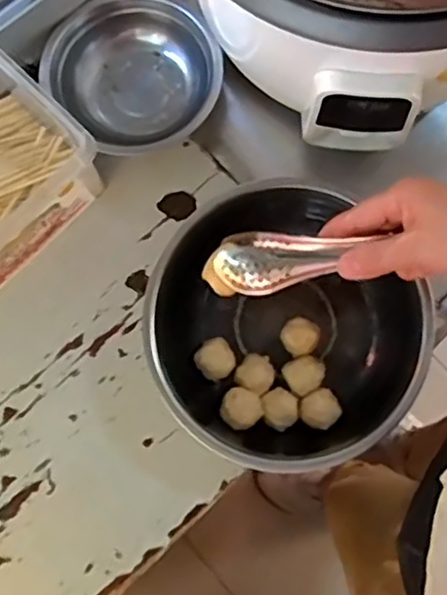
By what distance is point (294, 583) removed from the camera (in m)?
1.370

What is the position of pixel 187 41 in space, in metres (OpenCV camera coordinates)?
(-0.035, -0.254, 0.614)

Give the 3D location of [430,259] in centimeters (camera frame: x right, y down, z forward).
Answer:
(13.7, -2.7, 41.9)

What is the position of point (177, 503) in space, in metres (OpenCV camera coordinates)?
(-0.036, 0.168, 0.589)

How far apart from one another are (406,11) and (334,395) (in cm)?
32.7

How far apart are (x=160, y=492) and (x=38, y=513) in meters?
0.103

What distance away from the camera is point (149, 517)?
590mm

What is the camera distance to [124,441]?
0.601 metres

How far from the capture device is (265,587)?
136.7 cm

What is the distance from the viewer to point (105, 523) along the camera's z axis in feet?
1.954

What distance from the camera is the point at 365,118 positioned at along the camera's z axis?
0.489m

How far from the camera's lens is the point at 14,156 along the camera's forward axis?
59.7 centimetres

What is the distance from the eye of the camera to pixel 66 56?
589 mm

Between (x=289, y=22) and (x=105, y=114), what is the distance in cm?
28.5

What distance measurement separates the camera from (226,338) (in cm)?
59.2
